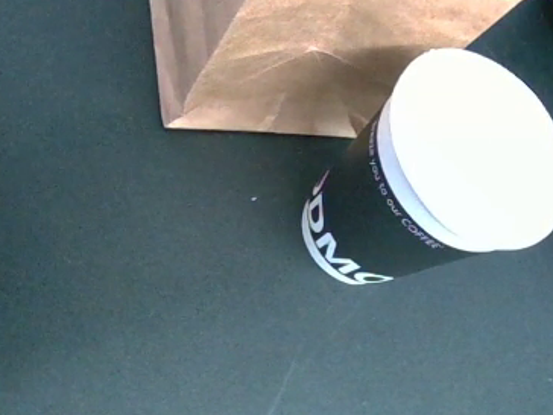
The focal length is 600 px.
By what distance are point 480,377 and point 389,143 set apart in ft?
0.575

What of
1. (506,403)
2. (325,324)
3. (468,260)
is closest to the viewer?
(325,324)

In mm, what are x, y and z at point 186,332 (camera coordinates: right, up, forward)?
(-42, -58, 275)

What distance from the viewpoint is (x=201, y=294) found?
28.5 cm

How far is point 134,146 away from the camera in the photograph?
0.299 metres

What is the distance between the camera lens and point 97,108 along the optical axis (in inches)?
11.73

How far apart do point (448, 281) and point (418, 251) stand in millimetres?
108

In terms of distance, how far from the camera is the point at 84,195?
10.99 inches

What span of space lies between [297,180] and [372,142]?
9.1cm

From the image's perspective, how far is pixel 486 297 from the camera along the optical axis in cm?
35.7

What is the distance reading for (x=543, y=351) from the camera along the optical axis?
1.180 ft

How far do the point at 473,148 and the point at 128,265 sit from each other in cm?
16.0

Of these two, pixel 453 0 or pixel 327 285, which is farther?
pixel 327 285

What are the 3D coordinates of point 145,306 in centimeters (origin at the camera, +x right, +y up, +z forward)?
(-6.0, -4.5, 27.2)

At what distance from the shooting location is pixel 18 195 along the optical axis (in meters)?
0.267

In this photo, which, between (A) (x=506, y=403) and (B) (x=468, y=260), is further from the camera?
(B) (x=468, y=260)

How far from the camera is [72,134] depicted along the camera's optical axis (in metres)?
0.288

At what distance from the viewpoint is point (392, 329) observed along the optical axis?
0.322 metres

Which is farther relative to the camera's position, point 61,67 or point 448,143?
point 61,67

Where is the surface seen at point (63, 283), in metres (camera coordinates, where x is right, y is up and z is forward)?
(-0.094, -0.034, 0.261)

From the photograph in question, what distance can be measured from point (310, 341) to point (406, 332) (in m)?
0.060

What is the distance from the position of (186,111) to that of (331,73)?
7.6cm

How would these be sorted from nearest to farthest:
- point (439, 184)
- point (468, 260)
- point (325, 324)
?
point (439, 184), point (325, 324), point (468, 260)
